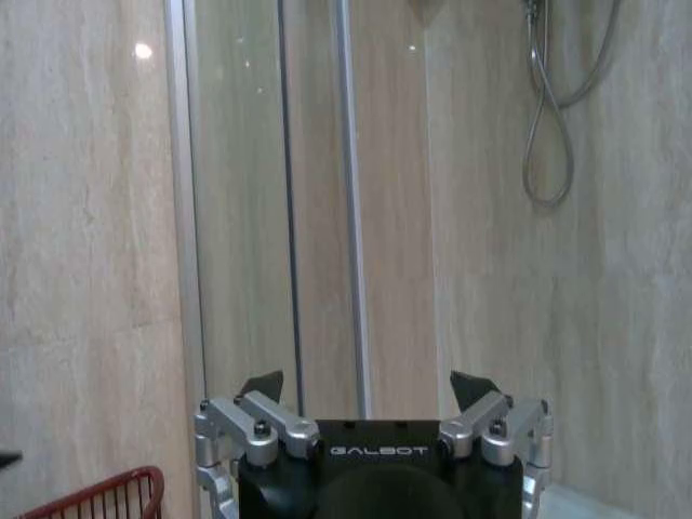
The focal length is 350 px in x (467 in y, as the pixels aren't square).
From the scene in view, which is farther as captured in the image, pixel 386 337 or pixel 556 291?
pixel 386 337

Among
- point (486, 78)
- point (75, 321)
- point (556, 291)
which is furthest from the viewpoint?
point (486, 78)

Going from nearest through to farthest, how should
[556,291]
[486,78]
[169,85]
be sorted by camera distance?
[169,85]
[556,291]
[486,78]

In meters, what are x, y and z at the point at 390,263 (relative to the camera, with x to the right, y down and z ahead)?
(0.142, -0.007, 1.119)

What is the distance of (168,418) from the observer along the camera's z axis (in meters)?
0.70

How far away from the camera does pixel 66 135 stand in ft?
1.96

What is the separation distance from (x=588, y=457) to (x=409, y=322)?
556 millimetres

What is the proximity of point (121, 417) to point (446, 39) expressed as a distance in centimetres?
121.2

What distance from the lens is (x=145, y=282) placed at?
2.206 ft

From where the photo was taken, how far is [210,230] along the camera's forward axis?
68.4 centimetres

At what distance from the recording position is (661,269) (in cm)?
78.6

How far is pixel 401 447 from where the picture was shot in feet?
0.43

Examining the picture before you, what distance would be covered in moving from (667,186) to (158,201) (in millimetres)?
1094

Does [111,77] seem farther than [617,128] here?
No

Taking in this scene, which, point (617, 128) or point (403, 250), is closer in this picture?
point (617, 128)

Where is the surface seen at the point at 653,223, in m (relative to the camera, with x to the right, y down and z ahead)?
(0.707, -0.074, 0.793)

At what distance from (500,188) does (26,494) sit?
118.6cm

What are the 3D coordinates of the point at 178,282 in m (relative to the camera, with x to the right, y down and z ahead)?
(-0.335, 0.025, 0.700)

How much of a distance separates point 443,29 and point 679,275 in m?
0.85

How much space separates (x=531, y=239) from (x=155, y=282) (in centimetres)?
95.7

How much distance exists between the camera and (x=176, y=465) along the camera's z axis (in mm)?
705

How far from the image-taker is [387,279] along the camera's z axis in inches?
43.75

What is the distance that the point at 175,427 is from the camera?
27.72 inches
